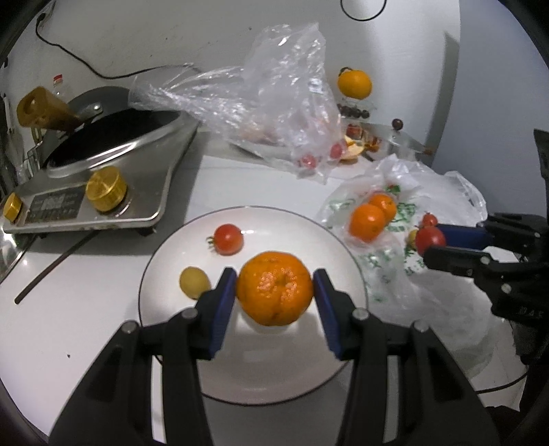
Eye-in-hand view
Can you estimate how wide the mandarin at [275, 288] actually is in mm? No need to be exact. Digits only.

42

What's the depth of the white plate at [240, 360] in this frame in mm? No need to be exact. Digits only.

123

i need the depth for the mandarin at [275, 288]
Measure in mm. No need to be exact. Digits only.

103

